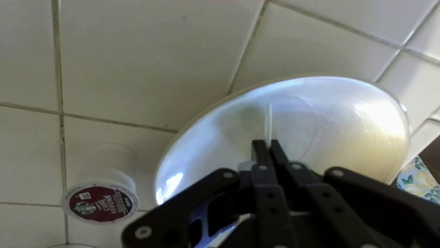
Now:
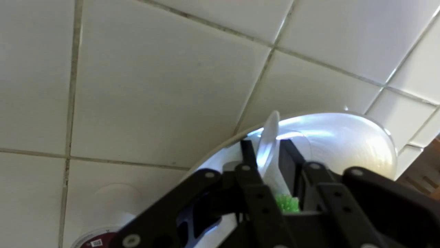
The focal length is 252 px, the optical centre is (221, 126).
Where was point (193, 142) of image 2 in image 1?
[184, 104]
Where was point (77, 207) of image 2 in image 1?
[76, 164]
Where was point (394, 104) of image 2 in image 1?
[413, 71]
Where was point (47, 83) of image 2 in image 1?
[30, 36]
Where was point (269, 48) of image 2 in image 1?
[262, 0]
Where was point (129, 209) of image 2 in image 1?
[122, 169]
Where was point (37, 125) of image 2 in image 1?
[27, 80]
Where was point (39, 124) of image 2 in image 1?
[28, 79]
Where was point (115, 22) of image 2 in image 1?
out of view
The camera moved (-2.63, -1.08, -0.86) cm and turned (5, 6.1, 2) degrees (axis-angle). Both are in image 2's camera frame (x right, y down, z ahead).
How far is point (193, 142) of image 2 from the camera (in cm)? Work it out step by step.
Match in image 1: (184, 104)
Lens distortion: small
Corrected for the turn = (184, 104) rotated by (-5, -6.1, -2) degrees = (156, 128)
Shift in x = 156 − 193 = -37 px
Pixels from centre = 156 − 221 = -65 px
Depth = (focal length × move right − pixels from centre × move ahead) ÷ shift = (252 × (-2.63) − (-65) × (-0.86)) ÷ (-37) = (-662.76 − 55.9) ÷ (-37) = -718.66 ÷ (-37) = 19.4 cm
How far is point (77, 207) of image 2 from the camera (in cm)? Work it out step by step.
Match in image 1: (76, 164)
Lens distortion: small
Corrected for the turn = (76, 164) rotated by (-5, -6.1, -2) degrees = (37, 197)
Shift in x = 37 − 77 = -40 px
Pixels from centre = 37 − 221 = -184 px
Depth = (focal length × move right − pixels from centre × move ahead) ÷ shift = (252 × (-2.63) − (-184) × (-0.86)) ÷ (-40) = (-662.76 − 158.24) ÷ (-40) = -821 ÷ (-40) = 20.5 cm
